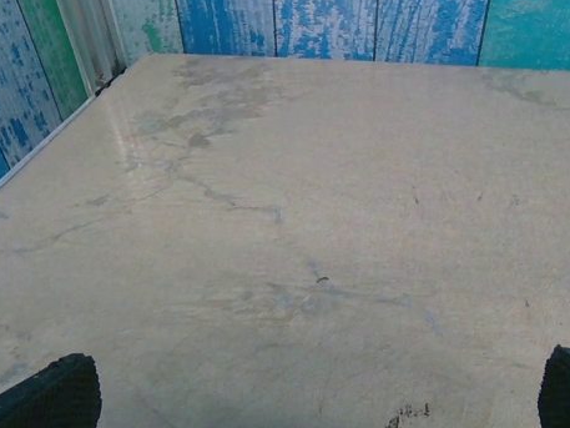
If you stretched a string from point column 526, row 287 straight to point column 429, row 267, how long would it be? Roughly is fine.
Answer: 5 cm
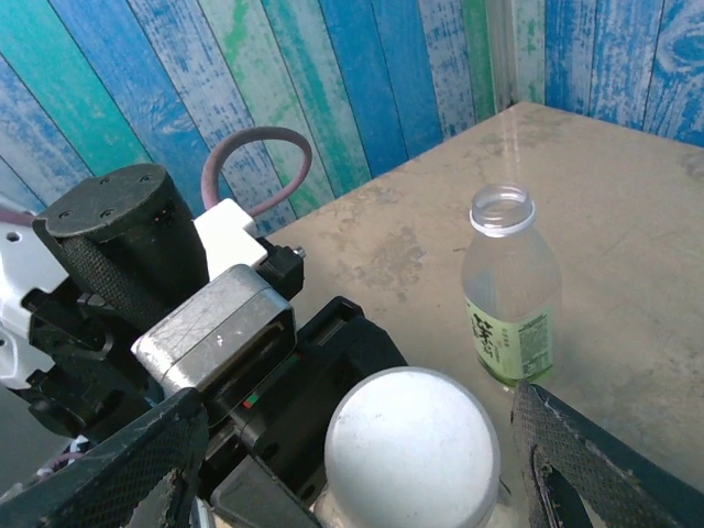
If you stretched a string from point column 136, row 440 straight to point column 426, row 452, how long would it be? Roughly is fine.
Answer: 6 cm
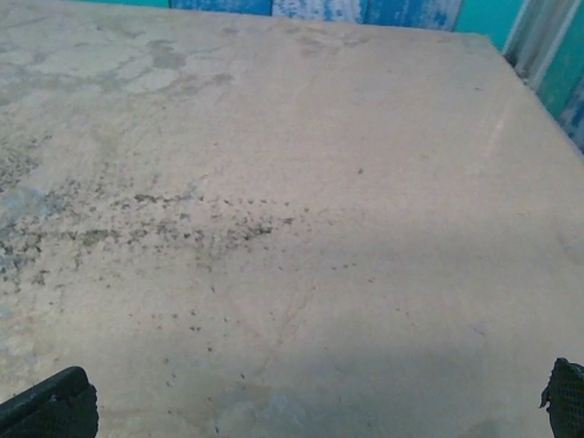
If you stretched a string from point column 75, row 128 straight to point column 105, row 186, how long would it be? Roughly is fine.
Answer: 6 cm
